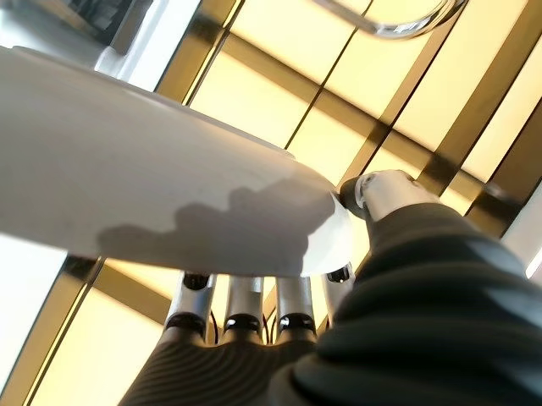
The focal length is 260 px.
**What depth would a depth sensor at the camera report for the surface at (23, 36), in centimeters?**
About 38.7 centimeters

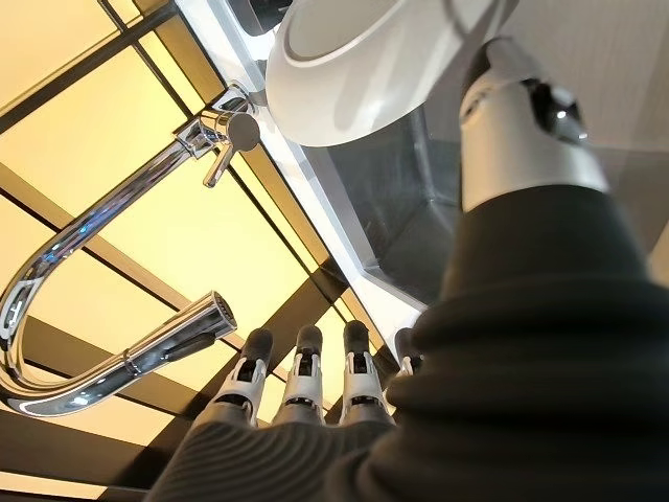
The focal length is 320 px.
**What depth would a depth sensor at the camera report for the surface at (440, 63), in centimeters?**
About 15.2 centimeters

